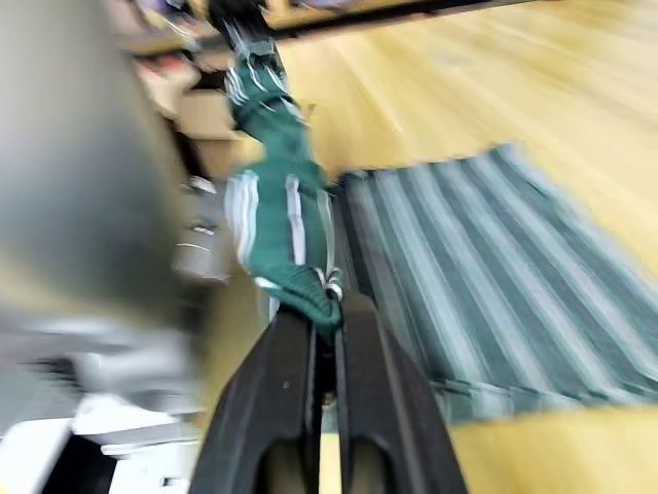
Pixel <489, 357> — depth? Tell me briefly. Close to 0.202 meters.
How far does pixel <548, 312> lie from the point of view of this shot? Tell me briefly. Around 0.216 meters.
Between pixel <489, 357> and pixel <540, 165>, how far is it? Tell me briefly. ~0.240 meters
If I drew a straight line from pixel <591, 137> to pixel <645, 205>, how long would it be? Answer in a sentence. The distance is about 0.126 meters.
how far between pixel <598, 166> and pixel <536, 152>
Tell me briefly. roughly 0.060 meters
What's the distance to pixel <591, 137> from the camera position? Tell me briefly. Roughly 0.348 meters from the viewpoint.
